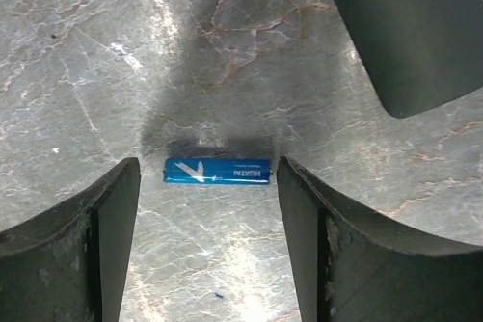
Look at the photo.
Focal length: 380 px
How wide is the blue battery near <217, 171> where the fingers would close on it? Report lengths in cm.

I'd put it at 1.0 cm.

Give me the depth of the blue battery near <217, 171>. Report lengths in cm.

15.2 cm or so.

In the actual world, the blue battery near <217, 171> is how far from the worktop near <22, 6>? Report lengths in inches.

I get 3.8 in.

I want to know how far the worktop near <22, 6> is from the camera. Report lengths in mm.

Maybe 141 mm.

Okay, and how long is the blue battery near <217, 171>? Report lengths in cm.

Best guess, 4.3 cm.

